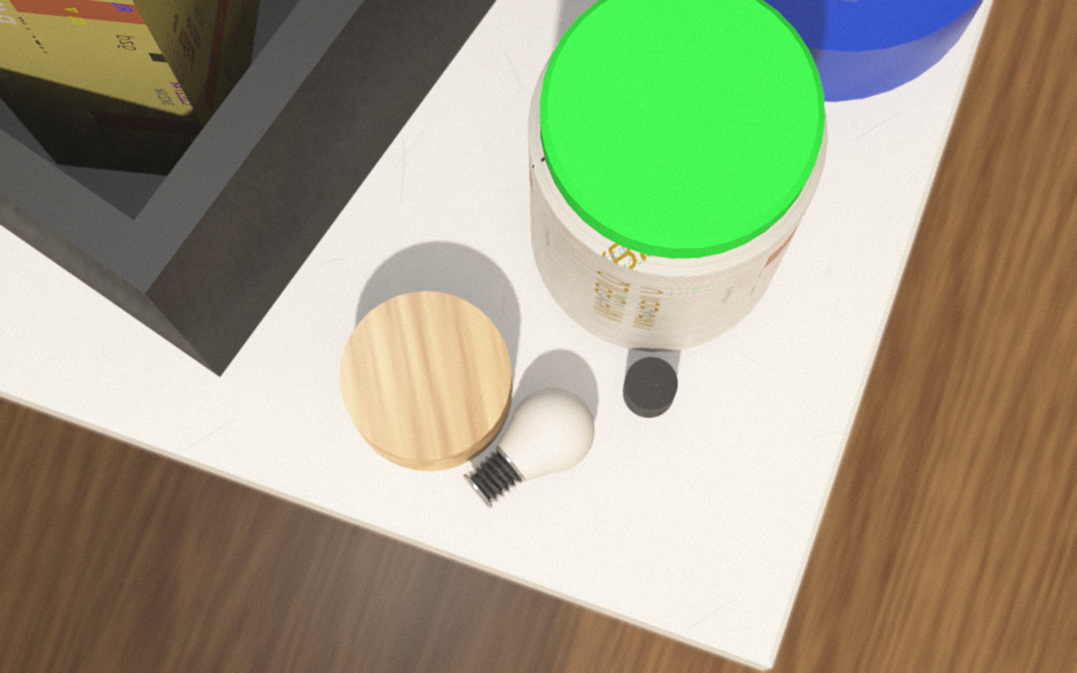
Operator: Compute the depth of the cylinder @ <427, 380> in camera coordinates. Report lengths in meters. Digits only.
Robot: 0.597
Operator: Compute the depth of the cap @ <649, 387> in camera coordinates. Report lengths in meters. Digits only.
Robot: 0.606
Operator: Compute the depth of the point at <523, 137> in camera coordinates. Report lengths in meters. Digits only.
Robot: 0.639
Operator: Compute the depth of the jar @ <671, 165> in camera coordinates. Report lengths in meters. Digits only.
Robot: 0.503
Operator: Compute the depth of the point at <202, 419> in camera coordinates. Report lengths in meters. Digits only.
Robot: 0.621
Operator: Compute the depth of the bulb @ <536, 443> in camera coordinates. Report lengths in meters. Digits only.
Robot: 0.595
